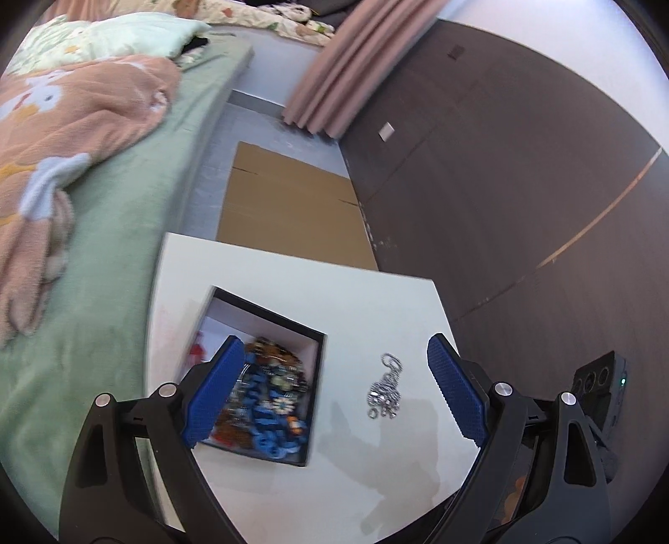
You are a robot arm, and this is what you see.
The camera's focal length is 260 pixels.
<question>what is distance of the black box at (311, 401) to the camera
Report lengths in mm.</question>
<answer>About 182 millimetres.</answer>
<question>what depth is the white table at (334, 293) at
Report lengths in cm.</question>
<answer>About 33.4 centimetres.</answer>
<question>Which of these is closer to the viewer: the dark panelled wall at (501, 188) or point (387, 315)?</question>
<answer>Point (387, 315).</answer>
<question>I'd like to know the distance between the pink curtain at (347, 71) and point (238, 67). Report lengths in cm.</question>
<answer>About 73.2 centimetres.</answer>
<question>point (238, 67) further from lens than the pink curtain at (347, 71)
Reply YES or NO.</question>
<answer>NO.</answer>
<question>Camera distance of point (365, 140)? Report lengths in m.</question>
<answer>About 1.422 metres.</answer>
